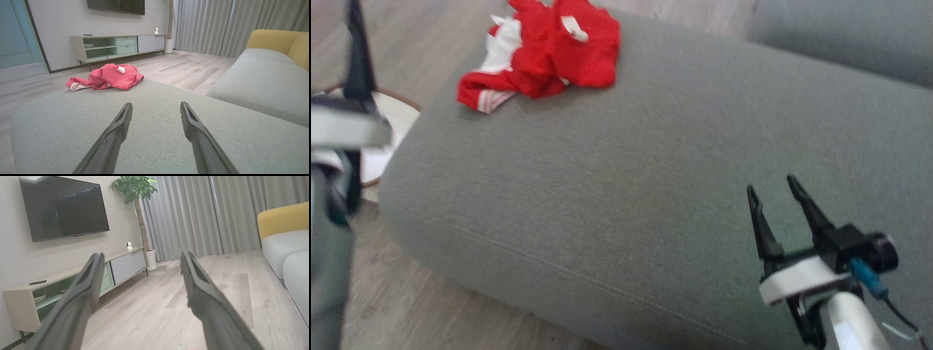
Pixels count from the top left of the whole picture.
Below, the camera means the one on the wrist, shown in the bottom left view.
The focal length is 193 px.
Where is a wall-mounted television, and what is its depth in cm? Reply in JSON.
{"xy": [62, 206], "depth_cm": 222.4}
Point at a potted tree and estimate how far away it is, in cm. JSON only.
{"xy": [134, 182], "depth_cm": 325.8}
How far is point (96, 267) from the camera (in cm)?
9.2
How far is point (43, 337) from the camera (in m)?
0.058
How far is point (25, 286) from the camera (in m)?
1.684
